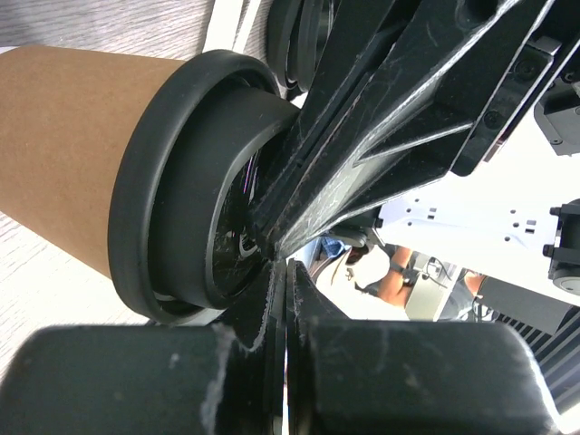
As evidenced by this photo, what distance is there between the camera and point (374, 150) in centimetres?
10.4

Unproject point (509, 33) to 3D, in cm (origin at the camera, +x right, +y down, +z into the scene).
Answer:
(6.0, -5.1, 9.6)

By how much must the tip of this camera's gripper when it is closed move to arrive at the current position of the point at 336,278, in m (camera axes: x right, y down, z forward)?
(0.131, 0.147, 0.848)

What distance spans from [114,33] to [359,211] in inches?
5.53

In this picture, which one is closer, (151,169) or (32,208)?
(151,169)

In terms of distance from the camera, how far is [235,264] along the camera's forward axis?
11.5cm

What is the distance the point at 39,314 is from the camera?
0.175 m

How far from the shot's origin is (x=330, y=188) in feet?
0.327

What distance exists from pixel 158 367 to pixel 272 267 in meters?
0.090

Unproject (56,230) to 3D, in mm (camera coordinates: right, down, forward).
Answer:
(-67, 3, 100)

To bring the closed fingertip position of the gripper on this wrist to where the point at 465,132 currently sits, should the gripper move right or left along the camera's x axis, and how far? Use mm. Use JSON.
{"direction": "right", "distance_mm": 63}

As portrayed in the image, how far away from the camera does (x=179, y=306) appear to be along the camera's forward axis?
0.369 feet

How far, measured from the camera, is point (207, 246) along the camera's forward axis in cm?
8.7

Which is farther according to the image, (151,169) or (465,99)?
(465,99)

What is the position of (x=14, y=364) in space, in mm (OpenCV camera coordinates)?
(-25, 13, 32)

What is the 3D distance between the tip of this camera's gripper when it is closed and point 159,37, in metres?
0.141

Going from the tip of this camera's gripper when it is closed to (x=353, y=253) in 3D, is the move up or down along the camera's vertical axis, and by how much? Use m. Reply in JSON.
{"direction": "down", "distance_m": 0.081}

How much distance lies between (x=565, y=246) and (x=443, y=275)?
2.478ft

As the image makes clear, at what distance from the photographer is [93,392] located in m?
0.030

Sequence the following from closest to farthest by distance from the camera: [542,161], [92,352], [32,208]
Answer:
[92,352] < [32,208] < [542,161]

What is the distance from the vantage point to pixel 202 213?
85mm

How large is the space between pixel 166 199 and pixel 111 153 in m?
0.017

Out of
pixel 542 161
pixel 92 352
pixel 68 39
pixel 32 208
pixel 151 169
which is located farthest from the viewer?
pixel 542 161

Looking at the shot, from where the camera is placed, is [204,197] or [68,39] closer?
[204,197]

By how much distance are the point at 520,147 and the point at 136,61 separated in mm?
690

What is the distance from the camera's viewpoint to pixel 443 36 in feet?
0.275
